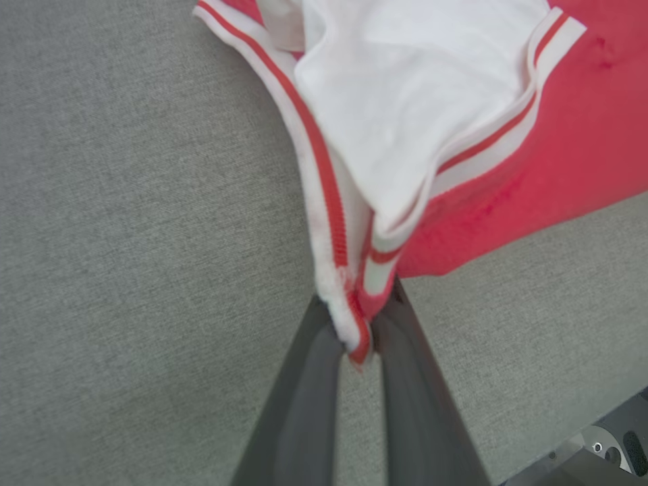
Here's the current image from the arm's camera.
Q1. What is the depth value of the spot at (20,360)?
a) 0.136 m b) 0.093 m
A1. a

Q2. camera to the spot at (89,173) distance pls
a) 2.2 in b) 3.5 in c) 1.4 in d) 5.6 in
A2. d

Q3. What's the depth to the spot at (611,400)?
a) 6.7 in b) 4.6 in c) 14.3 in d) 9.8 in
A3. a

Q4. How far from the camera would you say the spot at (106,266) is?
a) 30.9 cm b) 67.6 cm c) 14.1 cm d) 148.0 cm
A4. c

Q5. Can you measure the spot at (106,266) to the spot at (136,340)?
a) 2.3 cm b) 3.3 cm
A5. b

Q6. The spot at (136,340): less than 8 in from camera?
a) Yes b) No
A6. a

